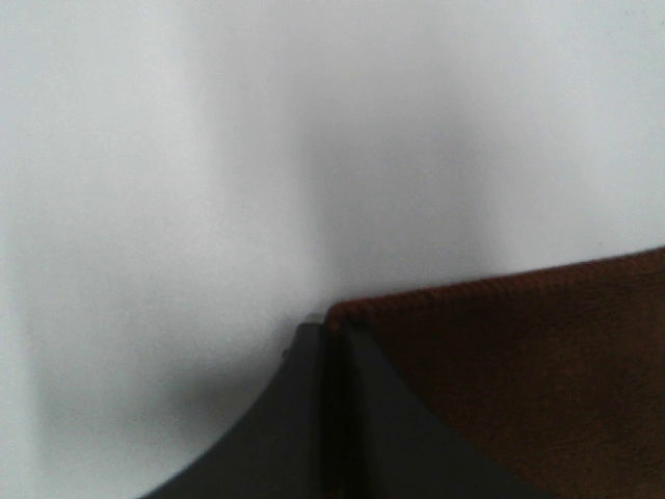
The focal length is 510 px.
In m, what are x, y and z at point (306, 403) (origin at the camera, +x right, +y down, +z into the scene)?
(-0.004, 0.028, 0.083)

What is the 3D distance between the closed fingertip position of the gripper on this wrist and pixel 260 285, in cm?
2.5

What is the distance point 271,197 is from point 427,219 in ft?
0.13

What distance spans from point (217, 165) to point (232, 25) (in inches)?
1.41

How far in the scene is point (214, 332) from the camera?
0.407 ft

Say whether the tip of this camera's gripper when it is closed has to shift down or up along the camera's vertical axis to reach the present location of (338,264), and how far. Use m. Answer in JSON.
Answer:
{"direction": "up", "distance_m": 0.023}

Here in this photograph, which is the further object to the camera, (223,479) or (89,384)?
(89,384)

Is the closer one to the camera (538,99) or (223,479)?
(223,479)

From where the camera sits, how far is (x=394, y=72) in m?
0.13

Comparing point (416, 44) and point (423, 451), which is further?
point (416, 44)

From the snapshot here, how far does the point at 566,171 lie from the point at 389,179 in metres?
0.04

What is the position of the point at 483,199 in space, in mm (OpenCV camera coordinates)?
(37, -7, 125)

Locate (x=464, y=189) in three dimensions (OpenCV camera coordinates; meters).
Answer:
(0.033, -0.009, 0.125)

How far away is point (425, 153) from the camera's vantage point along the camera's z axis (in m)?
0.13

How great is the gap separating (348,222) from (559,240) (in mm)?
51

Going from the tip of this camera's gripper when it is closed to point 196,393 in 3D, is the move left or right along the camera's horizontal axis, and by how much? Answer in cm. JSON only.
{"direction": "left", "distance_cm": 3.2}

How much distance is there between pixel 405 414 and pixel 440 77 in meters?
0.08

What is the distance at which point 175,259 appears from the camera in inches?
4.93

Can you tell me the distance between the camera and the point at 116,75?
12.9 centimetres

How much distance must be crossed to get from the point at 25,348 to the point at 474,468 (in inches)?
4.40

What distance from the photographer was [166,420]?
12.6cm

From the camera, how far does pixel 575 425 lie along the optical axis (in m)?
0.12

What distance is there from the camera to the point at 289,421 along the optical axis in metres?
0.08

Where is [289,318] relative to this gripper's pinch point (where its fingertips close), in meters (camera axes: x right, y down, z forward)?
(-0.010, -0.010, 0.003)

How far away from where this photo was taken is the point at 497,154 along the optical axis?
125mm
